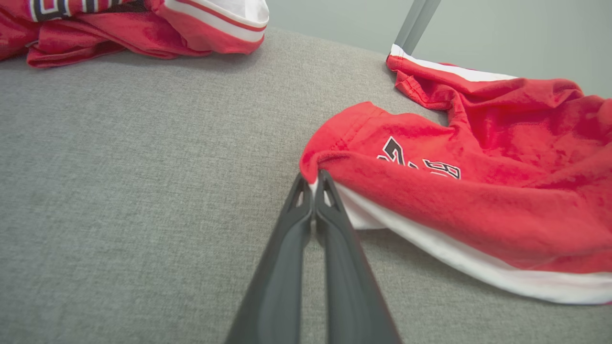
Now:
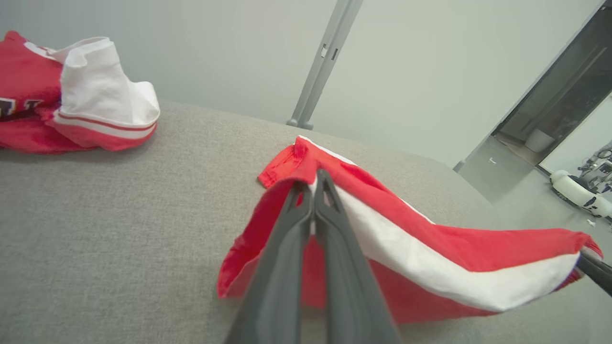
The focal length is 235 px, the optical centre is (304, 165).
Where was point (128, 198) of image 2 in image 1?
[242, 106]
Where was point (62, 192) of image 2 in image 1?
[176, 94]
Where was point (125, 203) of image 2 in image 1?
[239, 110]
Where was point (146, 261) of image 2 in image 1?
[269, 173]
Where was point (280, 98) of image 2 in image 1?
[375, 36]
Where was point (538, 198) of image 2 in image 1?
out of view
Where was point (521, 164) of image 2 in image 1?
out of view
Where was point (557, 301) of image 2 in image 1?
out of view
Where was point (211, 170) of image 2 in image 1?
[325, 88]
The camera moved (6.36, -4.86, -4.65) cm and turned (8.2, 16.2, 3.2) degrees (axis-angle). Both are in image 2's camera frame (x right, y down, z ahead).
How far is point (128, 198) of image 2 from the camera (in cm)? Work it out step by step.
Match in image 1: (242, 106)
Lens distortion: small
Without the rotation = (242, 106) rotated by (-8.2, -16.2, -3.2) degrees = (163, 142)
Parallax in y = 142 - 198 = -56 px
Pixels from centre = 142 - 165 = -23 px
Depth = (focal length · move down - pixels from centre · move ahead) / parallax = (235 · (-4.86) - (-23) · (-4.65)) / (-56) = (-1142.1 - 106.95) / (-56) = -1249.05 / (-56) = 22.3 cm
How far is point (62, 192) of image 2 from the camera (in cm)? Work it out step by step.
Match in image 1: (176, 94)
Lens distortion: too large to triangulate
Estimated depth ≈ 19.9 cm
